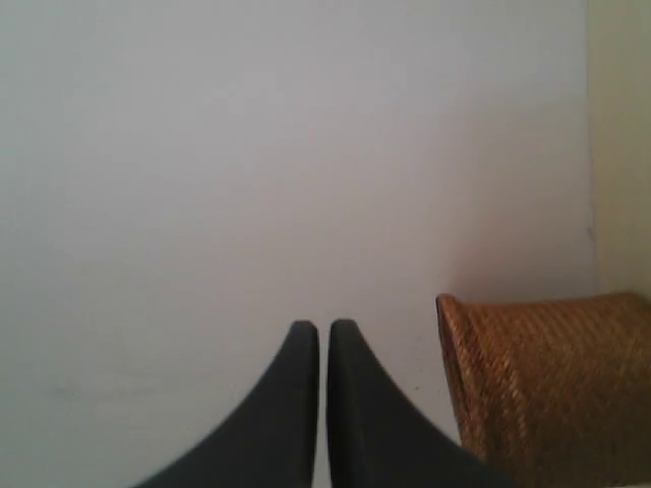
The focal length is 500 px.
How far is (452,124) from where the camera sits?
0.65 m

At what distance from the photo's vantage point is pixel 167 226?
0.71 meters

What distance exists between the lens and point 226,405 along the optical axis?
0.78m

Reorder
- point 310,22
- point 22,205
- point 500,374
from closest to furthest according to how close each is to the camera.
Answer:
1. point 500,374
2. point 310,22
3. point 22,205

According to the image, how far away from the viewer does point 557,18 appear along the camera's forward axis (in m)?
0.61

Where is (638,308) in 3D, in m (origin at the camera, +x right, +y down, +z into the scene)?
(0.351, 0.096, 0.562)

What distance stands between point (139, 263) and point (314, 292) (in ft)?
0.84

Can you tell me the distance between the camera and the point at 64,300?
2.454 feet

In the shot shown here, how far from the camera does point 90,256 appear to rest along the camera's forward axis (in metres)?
0.73

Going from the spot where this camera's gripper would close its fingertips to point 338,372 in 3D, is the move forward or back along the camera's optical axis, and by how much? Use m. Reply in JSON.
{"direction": "back", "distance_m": 0.026}

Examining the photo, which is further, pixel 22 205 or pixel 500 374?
pixel 22 205

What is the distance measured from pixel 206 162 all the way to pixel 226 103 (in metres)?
0.08

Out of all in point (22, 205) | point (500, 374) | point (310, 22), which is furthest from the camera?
point (22, 205)

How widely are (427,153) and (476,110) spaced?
8.0 cm

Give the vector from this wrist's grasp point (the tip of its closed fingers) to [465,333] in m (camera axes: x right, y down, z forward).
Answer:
(0.161, 0.094, 0.446)

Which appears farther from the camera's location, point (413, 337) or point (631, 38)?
point (413, 337)

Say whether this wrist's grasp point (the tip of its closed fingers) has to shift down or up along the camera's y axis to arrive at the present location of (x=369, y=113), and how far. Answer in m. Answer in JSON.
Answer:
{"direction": "up", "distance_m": 0.174}

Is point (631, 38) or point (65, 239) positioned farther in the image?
point (65, 239)

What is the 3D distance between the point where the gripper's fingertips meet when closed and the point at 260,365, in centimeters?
67.0

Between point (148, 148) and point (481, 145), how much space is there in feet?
1.46

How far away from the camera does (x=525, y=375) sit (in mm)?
517

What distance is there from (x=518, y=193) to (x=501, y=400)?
0.28 m

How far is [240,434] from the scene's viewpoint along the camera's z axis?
0.234ft

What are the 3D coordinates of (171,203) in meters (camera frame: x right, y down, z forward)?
(-0.210, -0.025, 0.700)

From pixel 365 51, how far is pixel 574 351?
0.42 metres

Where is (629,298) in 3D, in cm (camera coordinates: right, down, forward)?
(35.3, 8.8, 58.2)

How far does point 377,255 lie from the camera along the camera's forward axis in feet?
2.30
